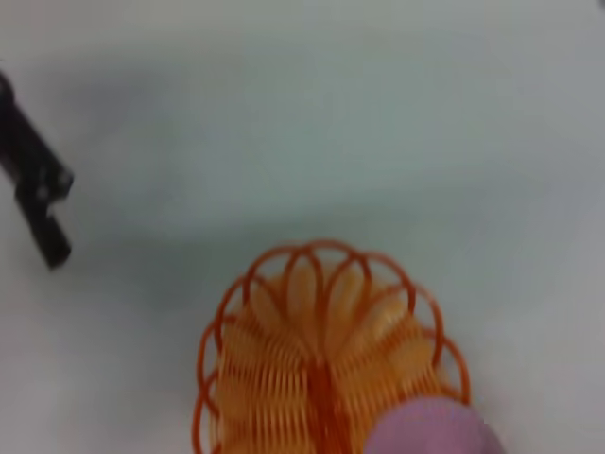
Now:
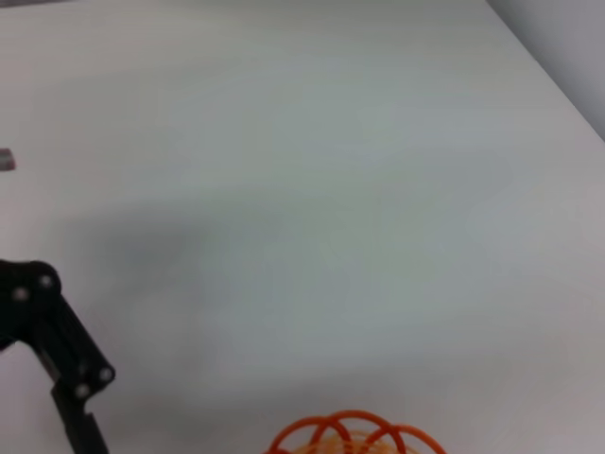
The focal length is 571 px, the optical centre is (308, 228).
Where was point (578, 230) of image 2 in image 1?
[545, 81]
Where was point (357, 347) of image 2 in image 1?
[328, 195]
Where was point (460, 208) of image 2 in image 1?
[432, 62]
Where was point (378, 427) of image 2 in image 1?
[348, 256]
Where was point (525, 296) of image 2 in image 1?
[489, 144]
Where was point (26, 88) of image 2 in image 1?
out of view
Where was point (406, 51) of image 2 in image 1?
out of view
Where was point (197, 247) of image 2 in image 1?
[170, 105]
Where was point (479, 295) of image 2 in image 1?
[446, 145]
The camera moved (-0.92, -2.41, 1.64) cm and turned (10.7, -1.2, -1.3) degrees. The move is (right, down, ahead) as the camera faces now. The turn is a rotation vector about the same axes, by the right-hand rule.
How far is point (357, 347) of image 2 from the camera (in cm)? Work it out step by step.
In image 1: (328, 195)
Lens distortion: small
Corrected for the turn = (328, 195) rotated by (-10.7, 1.2, 1.3) degrees = (340, 303)
Parallax in y = 303 - 347 = -44 px
Pixels from centre = 303 - 228 = 75 px
Depth = (focal length · move down - pixels from centre · move ahead) / parallax = (571 · (-2.41) - 75 · 1.64) / (-44) = (-1376.11 - 123) / (-44) = -1499.11 / (-44) = 34.1 cm
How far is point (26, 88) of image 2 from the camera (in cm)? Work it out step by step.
In image 1: out of view, so can't triangulate
Depth ≈ 47.5 cm
